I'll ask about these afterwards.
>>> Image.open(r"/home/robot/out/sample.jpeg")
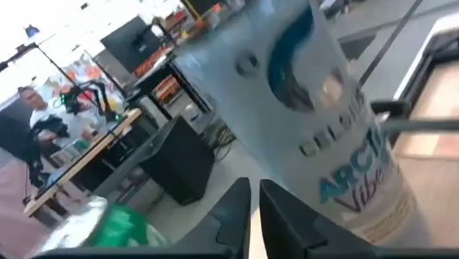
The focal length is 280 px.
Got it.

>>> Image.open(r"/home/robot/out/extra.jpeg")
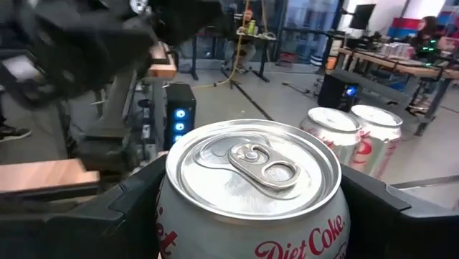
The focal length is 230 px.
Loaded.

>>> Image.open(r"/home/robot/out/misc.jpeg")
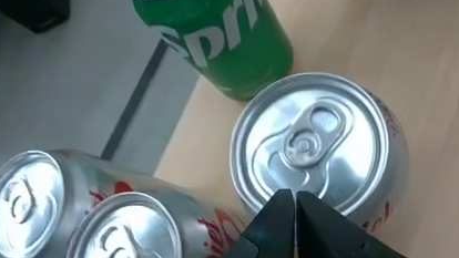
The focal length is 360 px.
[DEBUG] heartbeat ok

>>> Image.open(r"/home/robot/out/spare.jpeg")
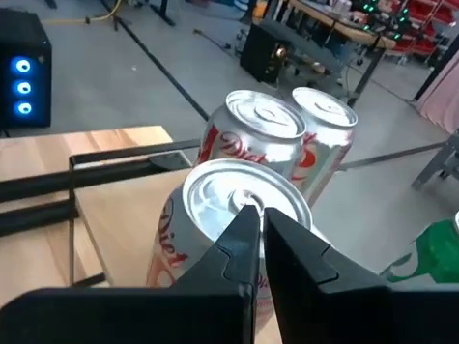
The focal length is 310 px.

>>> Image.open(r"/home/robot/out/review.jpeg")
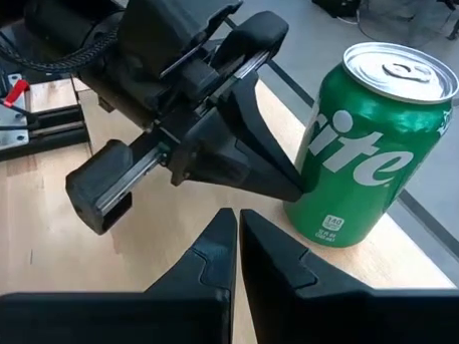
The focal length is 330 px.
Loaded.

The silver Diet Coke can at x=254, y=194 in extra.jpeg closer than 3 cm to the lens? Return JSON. {"estimate": false}
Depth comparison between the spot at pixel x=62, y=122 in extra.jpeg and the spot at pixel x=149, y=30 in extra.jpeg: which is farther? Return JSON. {"estimate": "spot at pixel x=62, y=122 in extra.jpeg"}
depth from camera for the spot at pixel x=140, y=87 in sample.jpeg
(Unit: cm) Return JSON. {"estimate_cm": 305}
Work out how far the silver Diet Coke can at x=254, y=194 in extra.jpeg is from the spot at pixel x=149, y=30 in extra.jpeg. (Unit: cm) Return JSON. {"estimate_cm": 12}
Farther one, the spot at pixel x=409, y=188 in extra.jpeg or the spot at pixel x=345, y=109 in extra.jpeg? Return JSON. {"estimate": "spot at pixel x=345, y=109 in extra.jpeg"}
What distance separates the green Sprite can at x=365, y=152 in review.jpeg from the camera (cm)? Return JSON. {"estimate_cm": 16}
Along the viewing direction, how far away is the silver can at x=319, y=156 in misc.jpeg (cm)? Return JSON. {"estimate_cm": 12}
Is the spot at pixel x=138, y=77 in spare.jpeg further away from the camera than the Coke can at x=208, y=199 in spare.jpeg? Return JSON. {"estimate": true}
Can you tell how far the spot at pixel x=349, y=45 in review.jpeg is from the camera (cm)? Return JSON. {"estimate_cm": 263}
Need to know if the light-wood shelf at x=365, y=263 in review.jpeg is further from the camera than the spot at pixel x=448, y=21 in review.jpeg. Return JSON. {"estimate": false}
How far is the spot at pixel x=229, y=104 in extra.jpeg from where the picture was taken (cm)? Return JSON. {"estimate_cm": 310}
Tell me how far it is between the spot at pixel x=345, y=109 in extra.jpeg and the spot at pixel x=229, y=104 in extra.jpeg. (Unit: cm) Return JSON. {"estimate_cm": 159}
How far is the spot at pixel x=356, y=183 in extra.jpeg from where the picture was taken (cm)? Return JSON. {"estimate_cm": 8}
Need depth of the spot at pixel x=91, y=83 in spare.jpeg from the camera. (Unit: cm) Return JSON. {"estimate_cm": 227}
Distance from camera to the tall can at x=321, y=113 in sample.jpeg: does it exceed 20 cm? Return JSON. {"estimate": false}
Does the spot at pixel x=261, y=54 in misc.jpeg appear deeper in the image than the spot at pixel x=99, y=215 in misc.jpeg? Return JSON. {"estimate": true}
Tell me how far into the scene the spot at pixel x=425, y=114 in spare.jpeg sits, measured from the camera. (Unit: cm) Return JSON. {"estimate_cm": 395}
